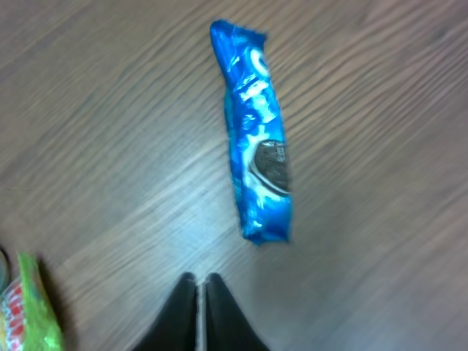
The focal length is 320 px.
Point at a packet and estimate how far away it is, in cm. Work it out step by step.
Pixel: (256, 139)
Edge pixels: (238, 27), (271, 240)
Apparent span = √((271 − 238)² + (240 − 27)²) = 216 px
Physical span ≈ 18.4 cm
Depth = focal length × physical span / apparent span = 320 × 18.4 / 216 = 27.3 cm
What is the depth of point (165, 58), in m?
0.32
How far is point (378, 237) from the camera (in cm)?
26.7
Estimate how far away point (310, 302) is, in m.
0.27
